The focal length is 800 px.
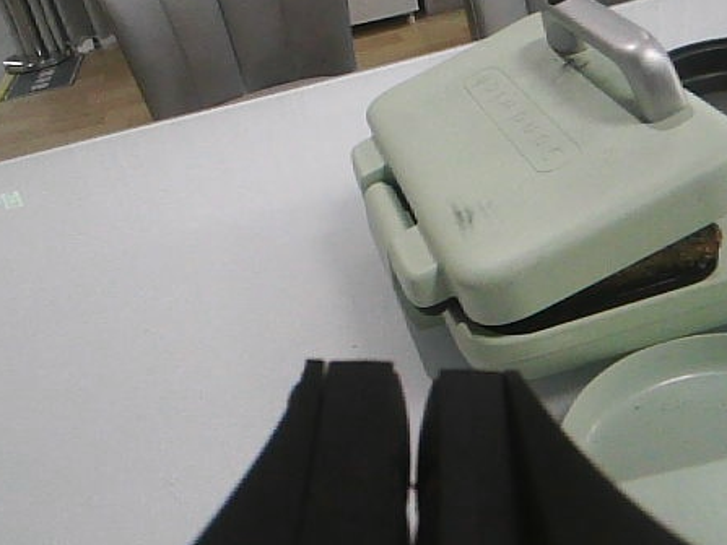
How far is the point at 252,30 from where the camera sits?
5.601 feet

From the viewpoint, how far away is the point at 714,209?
0.376 meters

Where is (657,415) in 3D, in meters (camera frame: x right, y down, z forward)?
(0.151, 0.073, 0.405)

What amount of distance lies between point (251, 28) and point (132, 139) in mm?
918

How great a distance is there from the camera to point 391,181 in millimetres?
521

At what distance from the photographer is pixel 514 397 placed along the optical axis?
102 millimetres

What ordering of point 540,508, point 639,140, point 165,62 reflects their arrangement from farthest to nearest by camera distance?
point 165,62
point 639,140
point 540,508

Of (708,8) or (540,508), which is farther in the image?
(708,8)

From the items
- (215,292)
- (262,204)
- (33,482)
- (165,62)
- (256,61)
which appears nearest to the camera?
(33,482)

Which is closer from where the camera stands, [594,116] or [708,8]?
[594,116]

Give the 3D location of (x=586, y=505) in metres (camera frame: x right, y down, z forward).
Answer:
(0.022, 0.023, 0.078)

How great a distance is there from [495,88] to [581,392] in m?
0.201

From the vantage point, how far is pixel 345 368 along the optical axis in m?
0.109

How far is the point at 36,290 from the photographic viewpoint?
65.0 centimetres

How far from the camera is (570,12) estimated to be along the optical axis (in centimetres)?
45.6

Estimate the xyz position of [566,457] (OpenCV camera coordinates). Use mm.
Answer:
(22, 20, 88)

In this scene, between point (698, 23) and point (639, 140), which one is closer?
point (639, 140)

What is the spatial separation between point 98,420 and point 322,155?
1.109 feet

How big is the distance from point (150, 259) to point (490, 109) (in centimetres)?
31.2

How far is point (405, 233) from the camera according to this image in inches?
17.78

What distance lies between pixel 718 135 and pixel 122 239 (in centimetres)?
48.9

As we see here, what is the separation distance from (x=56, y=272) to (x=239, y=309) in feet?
0.622

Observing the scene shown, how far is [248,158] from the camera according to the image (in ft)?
2.538
